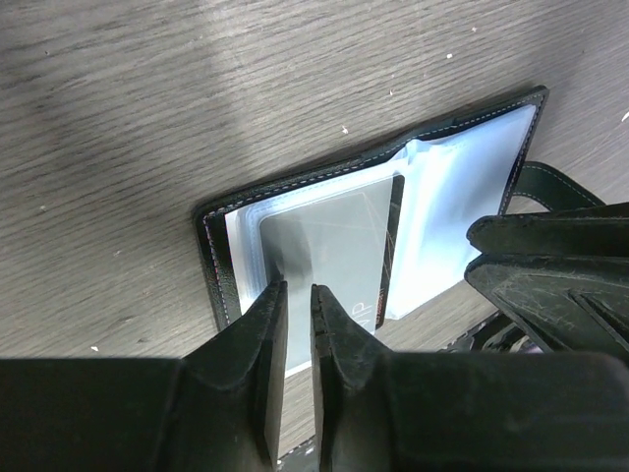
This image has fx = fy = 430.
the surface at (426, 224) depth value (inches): 7.3
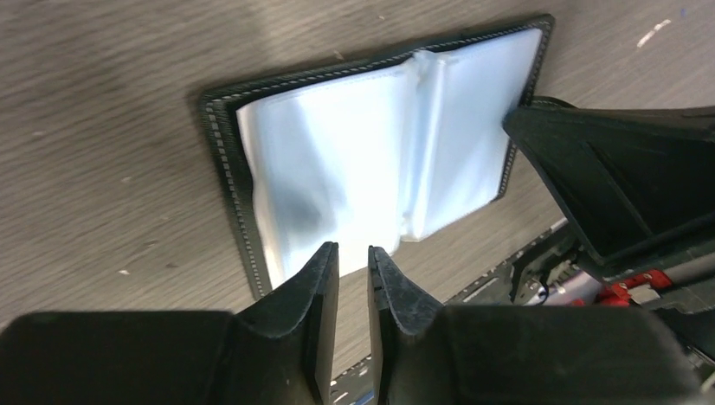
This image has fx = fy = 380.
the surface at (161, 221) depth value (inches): 4.9
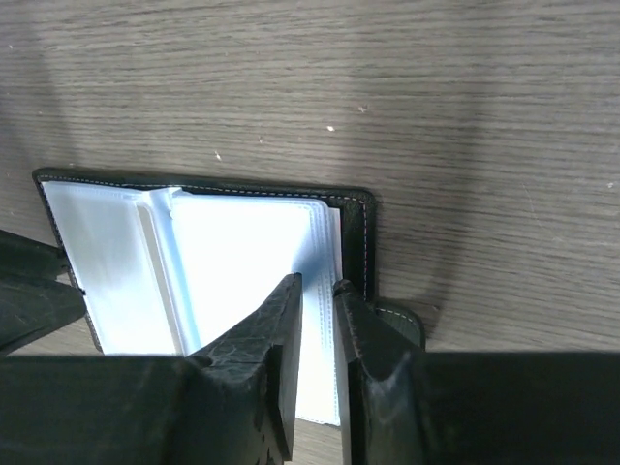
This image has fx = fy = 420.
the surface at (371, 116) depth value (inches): 4.9
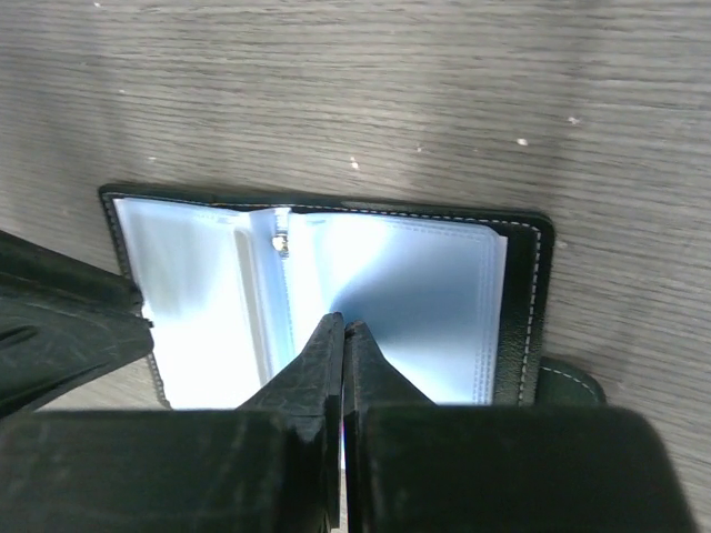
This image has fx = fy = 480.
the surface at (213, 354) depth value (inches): 7.2
